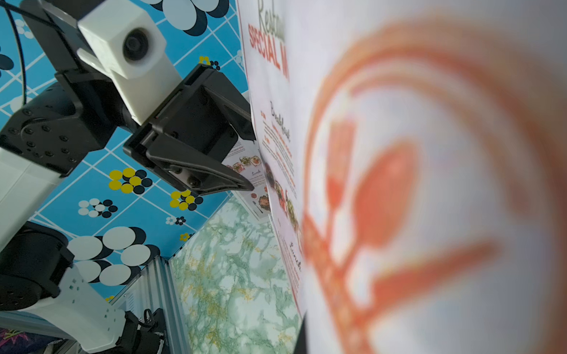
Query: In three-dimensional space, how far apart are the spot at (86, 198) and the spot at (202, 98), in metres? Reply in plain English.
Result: Around 0.685m.
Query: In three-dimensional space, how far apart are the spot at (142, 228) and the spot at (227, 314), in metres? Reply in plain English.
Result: Around 0.434m.
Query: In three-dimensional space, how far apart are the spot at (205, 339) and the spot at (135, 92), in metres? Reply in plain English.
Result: Around 0.551m.
